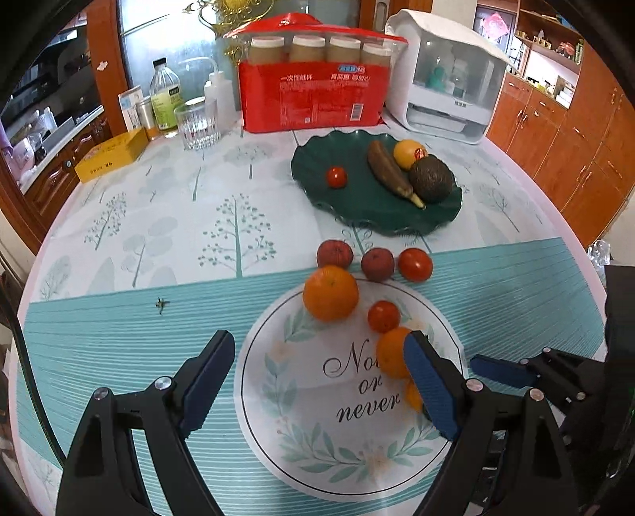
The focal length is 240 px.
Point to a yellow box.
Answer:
(113, 154)

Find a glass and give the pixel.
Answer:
[198,123]

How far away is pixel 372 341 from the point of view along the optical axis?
198mm

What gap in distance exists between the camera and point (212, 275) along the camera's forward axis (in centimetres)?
22.8

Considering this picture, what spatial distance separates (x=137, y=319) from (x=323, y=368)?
18.7 cm

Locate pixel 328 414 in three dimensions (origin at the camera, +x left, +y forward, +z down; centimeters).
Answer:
(-1.0, 16.3, 11.0)

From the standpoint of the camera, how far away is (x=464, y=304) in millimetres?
220

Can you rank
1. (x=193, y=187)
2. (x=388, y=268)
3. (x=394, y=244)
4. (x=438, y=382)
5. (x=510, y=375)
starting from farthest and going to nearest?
(x=193, y=187)
(x=394, y=244)
(x=388, y=268)
(x=510, y=375)
(x=438, y=382)

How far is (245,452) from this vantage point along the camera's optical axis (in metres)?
0.141

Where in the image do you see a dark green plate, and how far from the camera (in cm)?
(357, 206), 28.5 cm

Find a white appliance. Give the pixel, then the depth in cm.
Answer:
(448, 79), 34.5 cm

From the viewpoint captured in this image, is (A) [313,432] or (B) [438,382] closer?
(B) [438,382]

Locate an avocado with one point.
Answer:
(432, 178)

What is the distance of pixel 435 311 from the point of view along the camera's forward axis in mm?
216

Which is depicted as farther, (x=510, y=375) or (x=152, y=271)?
(x=152, y=271)

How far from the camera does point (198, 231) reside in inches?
10.22

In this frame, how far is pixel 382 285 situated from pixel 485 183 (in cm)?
34.1

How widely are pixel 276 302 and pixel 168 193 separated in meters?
0.247

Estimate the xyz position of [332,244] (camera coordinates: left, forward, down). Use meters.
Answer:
(-0.015, 0.220, -0.022)

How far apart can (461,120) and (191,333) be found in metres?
0.641

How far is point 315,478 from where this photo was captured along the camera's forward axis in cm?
13.2

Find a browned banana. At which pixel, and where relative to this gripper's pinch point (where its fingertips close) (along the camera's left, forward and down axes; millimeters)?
(389,170), offset (-91, 147, -157)

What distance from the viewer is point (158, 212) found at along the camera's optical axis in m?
0.278
